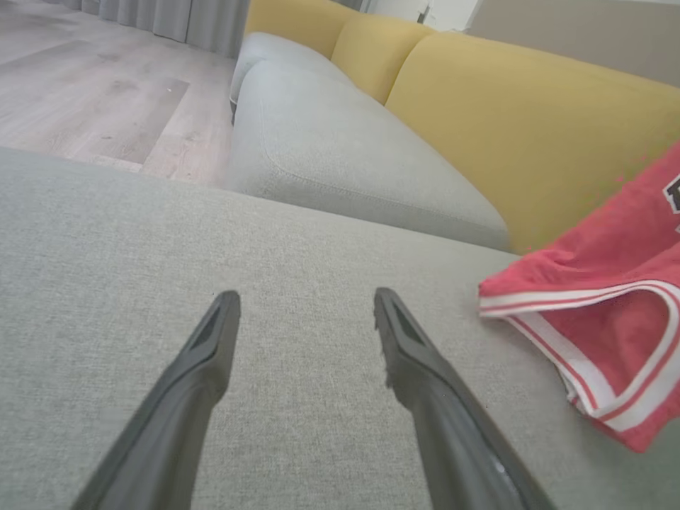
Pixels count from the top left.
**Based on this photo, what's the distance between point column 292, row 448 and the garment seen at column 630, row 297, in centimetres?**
roughly 25.3 centimetres

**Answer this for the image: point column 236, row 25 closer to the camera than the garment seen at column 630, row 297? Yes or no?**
no

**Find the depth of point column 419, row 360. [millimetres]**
The depth is 77 millimetres.

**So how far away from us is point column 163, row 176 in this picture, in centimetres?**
About 108.3 centimetres.

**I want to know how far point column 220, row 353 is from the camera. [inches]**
Looks like 3.2 inches.

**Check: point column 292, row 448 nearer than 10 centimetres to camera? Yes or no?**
no

